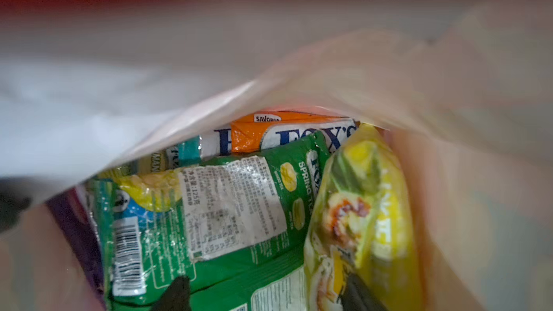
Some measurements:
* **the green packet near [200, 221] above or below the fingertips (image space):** above
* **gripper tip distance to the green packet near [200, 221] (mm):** 54
